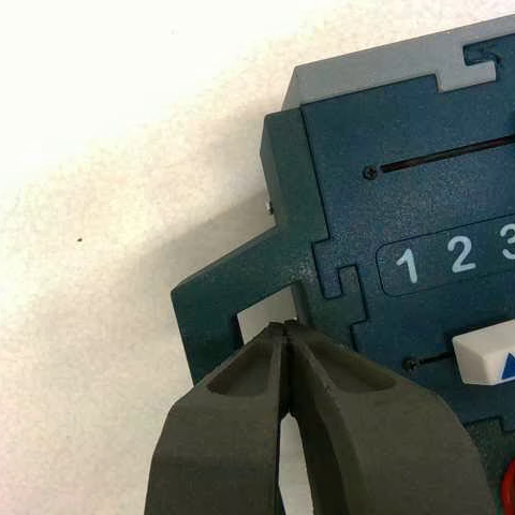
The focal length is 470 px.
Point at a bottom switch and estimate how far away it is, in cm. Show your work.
Pixel: (494, 349)
Edges: (488, 327), (503, 382)
Size in pixels = √((503 - 488)² + (382 - 327)²) = 57 px
Real size ≈ 1.5 cm
Depth = focal length · real size / size in pixels = 470 · 1.5 / 57 = 12.4 cm
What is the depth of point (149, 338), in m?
0.205
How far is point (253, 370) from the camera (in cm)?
10.1
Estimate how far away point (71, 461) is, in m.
0.214
